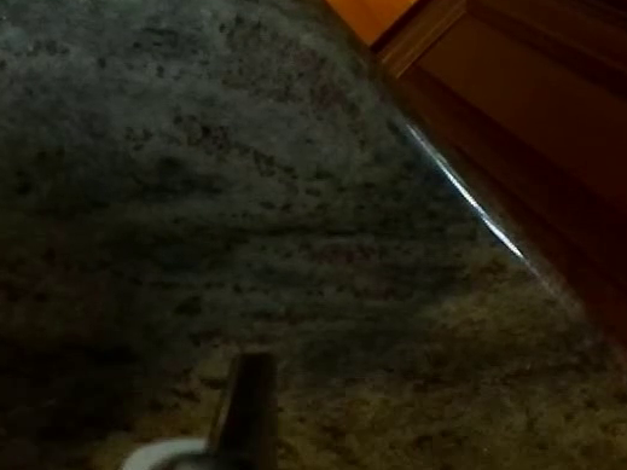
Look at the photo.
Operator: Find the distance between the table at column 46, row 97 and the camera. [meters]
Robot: Roughly 0.335 m.
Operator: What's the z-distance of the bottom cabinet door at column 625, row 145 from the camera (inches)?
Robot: Roughly 32.1 in.
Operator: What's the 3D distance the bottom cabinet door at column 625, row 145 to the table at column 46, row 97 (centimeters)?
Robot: Roughly 61.7 cm.
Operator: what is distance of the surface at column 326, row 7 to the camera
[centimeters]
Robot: Roughly 36.1 cm.
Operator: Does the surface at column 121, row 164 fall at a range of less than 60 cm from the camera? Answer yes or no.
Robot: Yes.
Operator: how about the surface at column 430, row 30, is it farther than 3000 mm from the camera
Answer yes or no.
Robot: No.
